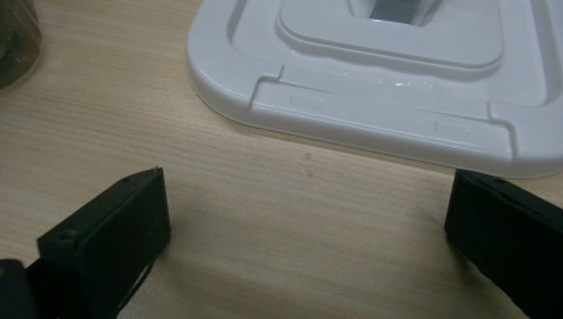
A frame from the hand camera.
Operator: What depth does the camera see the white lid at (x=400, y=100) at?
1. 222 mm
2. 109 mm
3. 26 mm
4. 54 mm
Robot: 2
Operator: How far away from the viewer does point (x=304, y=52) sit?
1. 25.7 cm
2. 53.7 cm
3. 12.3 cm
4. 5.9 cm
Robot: 3
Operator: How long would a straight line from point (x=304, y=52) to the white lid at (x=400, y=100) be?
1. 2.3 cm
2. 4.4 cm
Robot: 2
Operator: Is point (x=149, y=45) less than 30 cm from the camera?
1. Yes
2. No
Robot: 1
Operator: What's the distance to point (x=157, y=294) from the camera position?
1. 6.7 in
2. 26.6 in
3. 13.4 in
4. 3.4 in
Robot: 4
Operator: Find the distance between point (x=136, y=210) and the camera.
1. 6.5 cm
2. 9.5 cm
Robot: 1
